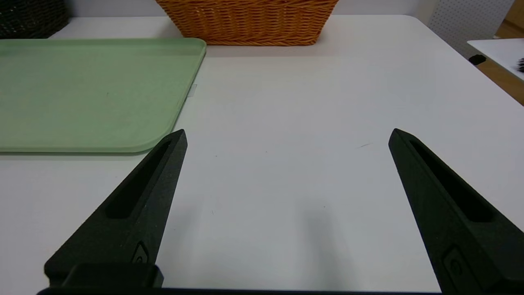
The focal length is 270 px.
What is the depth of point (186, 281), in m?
0.170
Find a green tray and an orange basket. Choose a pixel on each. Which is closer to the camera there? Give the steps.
Green tray: at (93, 92), depth ≈ 33.9 cm
Orange basket: at (268, 23), depth ≈ 41.3 cm
Comparison: 33.9 < 41.3
Answer: green tray
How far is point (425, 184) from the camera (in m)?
0.096
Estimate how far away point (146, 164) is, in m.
0.096
